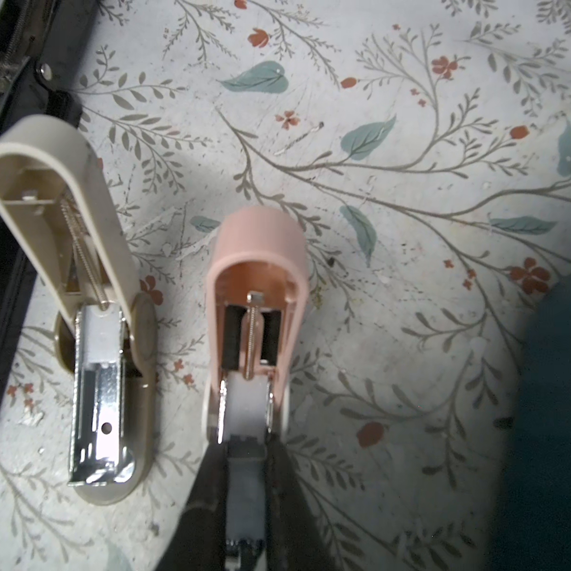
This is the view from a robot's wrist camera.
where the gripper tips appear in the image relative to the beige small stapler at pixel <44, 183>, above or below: below
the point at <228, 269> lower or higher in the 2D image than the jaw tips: higher
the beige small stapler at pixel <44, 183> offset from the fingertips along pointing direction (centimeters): 1.6
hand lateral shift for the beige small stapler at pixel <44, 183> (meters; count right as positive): -0.047
